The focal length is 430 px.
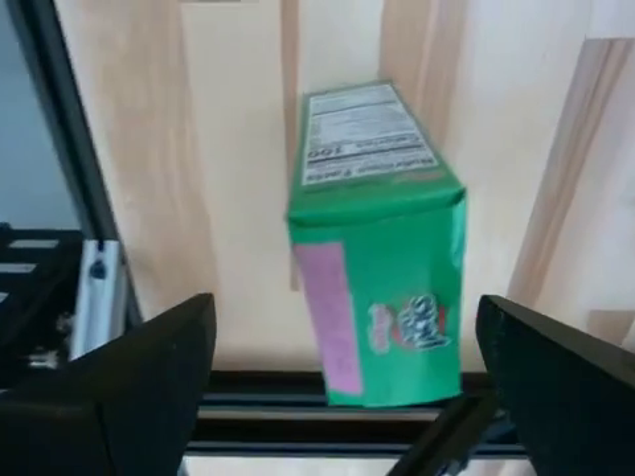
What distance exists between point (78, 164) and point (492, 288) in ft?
0.797

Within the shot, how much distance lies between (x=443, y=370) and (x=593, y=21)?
172mm

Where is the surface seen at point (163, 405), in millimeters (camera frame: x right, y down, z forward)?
(-29, 31, 78)

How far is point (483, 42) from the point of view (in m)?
0.191

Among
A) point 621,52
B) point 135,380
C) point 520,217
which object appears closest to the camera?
point 135,380

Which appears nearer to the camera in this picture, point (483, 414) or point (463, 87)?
point (463, 87)

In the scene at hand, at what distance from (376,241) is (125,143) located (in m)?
0.165

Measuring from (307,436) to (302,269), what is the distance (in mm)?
245

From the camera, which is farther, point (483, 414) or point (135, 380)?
point (483, 414)

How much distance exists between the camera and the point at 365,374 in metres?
0.115

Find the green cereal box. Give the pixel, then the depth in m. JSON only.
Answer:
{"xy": [382, 251], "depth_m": 0.096}

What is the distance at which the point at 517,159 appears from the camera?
0.221 meters

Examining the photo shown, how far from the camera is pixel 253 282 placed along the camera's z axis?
0.847 ft

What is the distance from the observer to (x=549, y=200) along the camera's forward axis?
0.234 m

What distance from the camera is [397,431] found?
0.982ft

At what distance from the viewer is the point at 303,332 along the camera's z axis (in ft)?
0.921

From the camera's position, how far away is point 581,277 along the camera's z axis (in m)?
0.263

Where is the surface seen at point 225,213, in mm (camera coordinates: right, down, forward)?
(-50, -13, 233)
